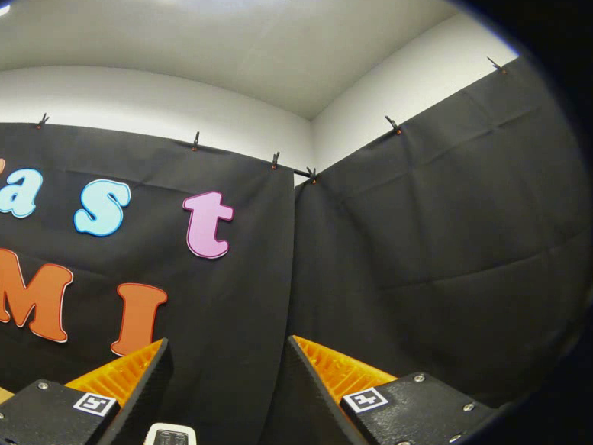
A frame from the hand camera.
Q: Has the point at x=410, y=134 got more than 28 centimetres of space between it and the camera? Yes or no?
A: Yes.
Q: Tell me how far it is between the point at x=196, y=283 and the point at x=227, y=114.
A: About 176.5 centimetres.
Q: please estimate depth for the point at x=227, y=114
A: About 184.3 centimetres.
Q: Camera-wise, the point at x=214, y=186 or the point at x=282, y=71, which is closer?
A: The point at x=214, y=186.
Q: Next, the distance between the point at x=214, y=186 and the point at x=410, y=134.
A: About 67.9 centimetres.
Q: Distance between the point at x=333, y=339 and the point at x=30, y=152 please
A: About 123.2 centimetres.
